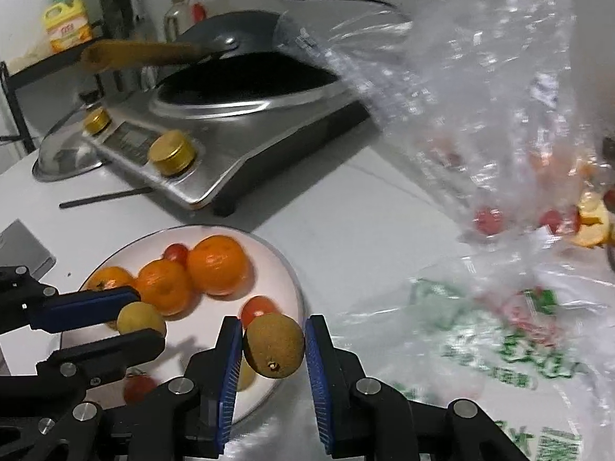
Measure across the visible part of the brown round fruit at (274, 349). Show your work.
Physical size ≈ 2.6 cm
Edges: (274, 312), (274, 379)
Size in pixels = 379 - 312 = 67 px
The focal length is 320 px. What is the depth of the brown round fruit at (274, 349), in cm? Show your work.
Distance = focal length · physical size / size in pixels = 320 · 2.6 / 67 = 12.4 cm
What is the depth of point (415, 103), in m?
0.308
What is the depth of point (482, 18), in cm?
17.7
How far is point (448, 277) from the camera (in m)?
0.213
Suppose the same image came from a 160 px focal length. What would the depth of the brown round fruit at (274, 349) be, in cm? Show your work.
Distance = focal length · physical size / size in pixels = 160 · 2.6 / 67 = 6.2 cm
